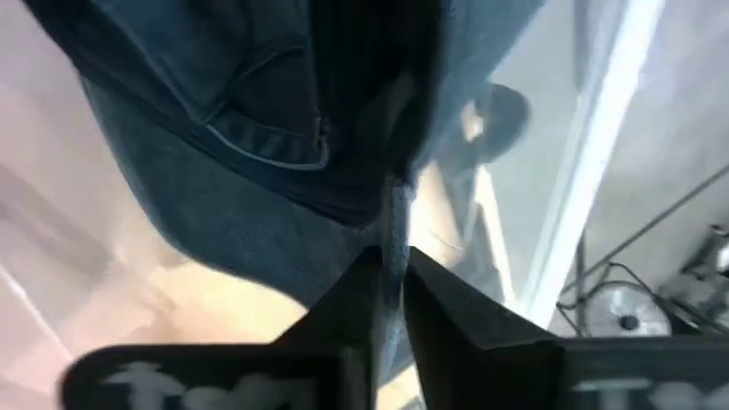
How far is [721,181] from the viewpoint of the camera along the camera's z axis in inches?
103.89

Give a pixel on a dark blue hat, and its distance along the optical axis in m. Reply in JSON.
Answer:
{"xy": [262, 136], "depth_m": 0.194}

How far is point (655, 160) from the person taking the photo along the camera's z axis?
2148mm

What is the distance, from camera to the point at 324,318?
0.210 feet

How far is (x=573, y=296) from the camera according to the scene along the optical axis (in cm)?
258.5

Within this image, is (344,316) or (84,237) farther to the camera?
(84,237)

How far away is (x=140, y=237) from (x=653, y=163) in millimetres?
2696

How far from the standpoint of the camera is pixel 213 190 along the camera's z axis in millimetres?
204

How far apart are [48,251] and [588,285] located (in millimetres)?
3016

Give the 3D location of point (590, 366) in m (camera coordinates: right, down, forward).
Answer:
(0.021, 0.015, 0.035)

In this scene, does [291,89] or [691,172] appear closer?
[291,89]

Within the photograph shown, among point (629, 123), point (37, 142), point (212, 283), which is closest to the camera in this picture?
point (37, 142)

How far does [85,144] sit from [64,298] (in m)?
0.10

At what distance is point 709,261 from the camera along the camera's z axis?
3.12 m

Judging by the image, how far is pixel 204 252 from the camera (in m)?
0.22

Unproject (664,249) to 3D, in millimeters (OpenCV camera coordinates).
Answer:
(2311, 337, 2800)

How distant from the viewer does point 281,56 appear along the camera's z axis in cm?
18.5

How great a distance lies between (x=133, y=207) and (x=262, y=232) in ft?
0.27
